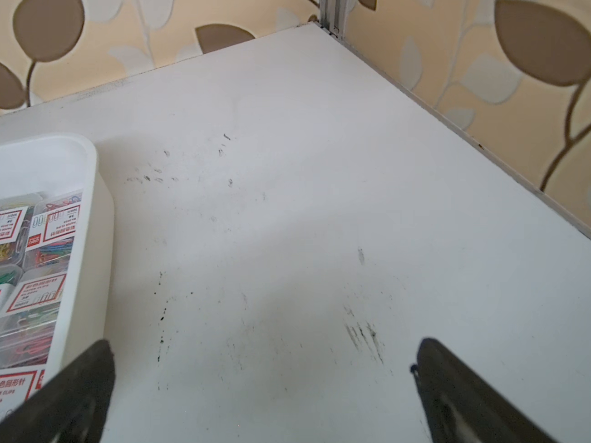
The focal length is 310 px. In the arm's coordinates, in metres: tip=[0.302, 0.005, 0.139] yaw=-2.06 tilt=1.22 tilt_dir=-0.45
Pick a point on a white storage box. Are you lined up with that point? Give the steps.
White storage box: at (60, 158)
Spot straight below the gripper: (286, 427)
Gap right in the picture ≈ -0.201 m
Gap up in the picture ≈ 0.185 m
Picture right, in the arm's axes = (cos(yaw), sin(yaw)) = (cos(-2.06), sin(-2.06)) = (-0.470, -0.883)
Picture up, in the arm's axes = (-sin(yaw), cos(yaw)) = (0.883, -0.470)
Move = gap right × picture right + gap up × picture up = -0.201 × (-0.470, -0.883) + 0.185 × (0.883, -0.470) = (0.258, 0.091) m
New position = tip + move = (0.302, 0.005) + (0.258, 0.091) = (0.560, 0.096) m
Distance to move = √(0.258² + 0.091²) = 0.274 m
Lined up (within 0.02 m)? 0.274 ≥ 0.02, so no
